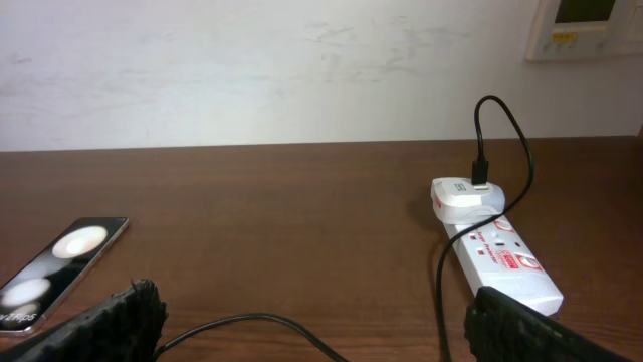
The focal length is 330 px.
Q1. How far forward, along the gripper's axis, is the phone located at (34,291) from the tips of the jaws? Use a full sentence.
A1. Projected onto the approach axis, the distance from the fingertips to the phone located at (34,291) comes to 17.2 centimeters.

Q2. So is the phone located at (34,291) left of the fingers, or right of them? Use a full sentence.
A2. The side of the gripper that the phone located at (34,291) is on is the left.

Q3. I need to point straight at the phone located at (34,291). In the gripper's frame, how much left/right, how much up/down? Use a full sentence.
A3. The sideways and vertical offset from the gripper's axis to the phone located at (34,291) is 28.2 centimeters to the left and 16.2 centimeters down.

